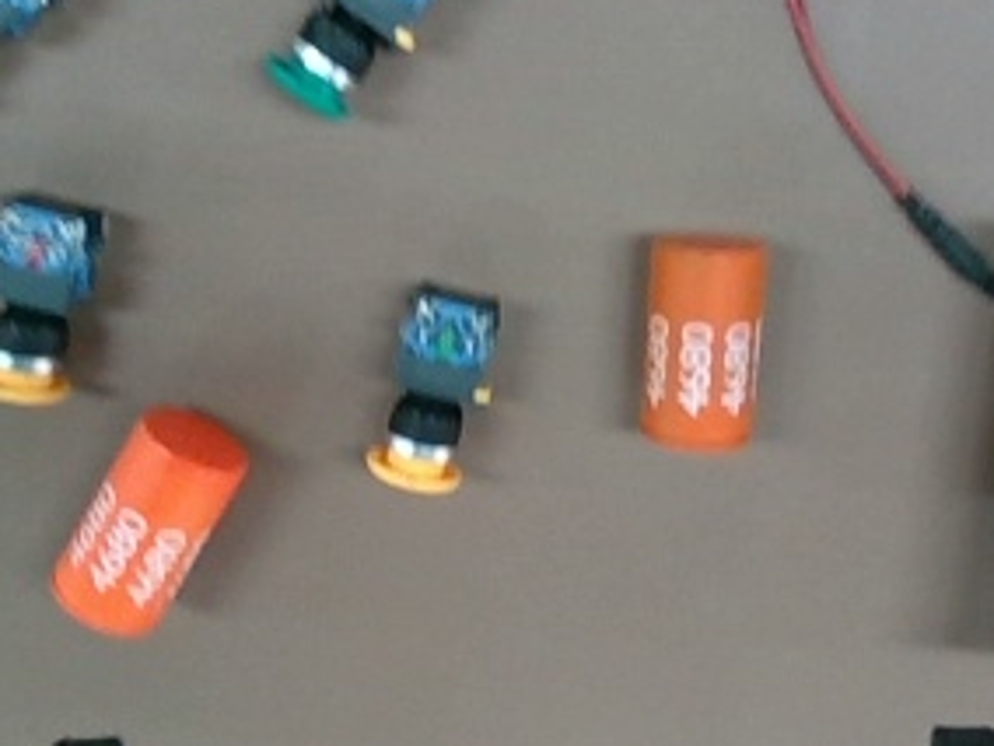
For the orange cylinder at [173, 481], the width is 4.3 centimeters.
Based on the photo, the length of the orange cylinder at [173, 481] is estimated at 9.1 centimeters.
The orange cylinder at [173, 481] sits 52.0 centimeters from the camera.
